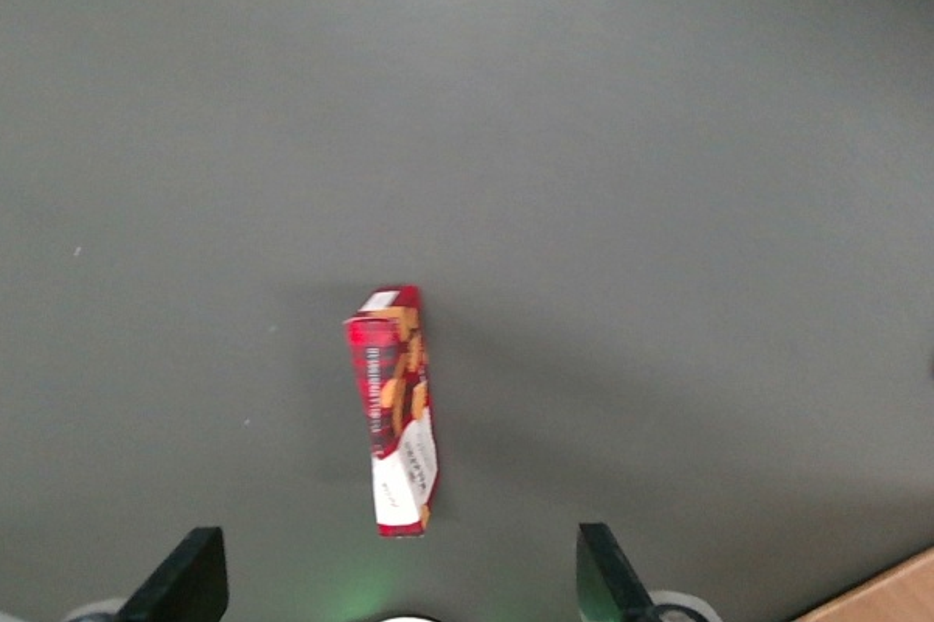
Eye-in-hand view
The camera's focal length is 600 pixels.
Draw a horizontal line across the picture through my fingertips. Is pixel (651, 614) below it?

Yes.

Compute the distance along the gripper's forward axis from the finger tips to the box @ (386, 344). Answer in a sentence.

Measured along the approach axis, the fingertips are short of the box @ (386, 344) by 328 mm.

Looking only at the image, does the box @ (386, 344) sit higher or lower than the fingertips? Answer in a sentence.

In the image, the box @ (386, 344) appears higher than the fingertips.

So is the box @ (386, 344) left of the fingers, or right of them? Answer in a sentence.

With the gripper as reference, the box @ (386, 344) sits to the left.

